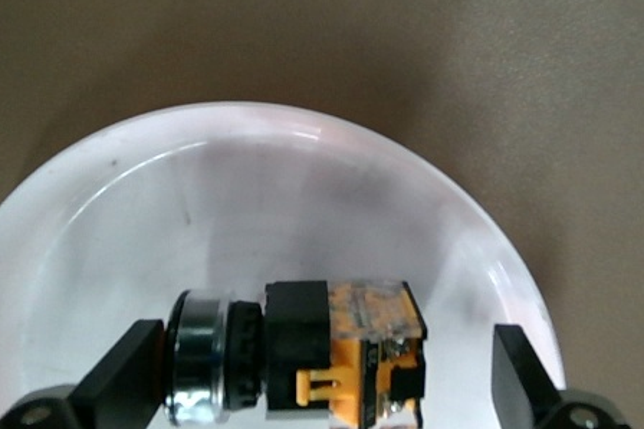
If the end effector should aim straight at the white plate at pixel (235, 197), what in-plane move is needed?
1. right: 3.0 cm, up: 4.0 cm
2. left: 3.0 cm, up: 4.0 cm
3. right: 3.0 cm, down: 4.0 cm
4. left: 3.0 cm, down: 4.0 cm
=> 2. left: 3.0 cm, up: 4.0 cm
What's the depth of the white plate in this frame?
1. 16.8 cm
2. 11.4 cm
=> 1. 16.8 cm
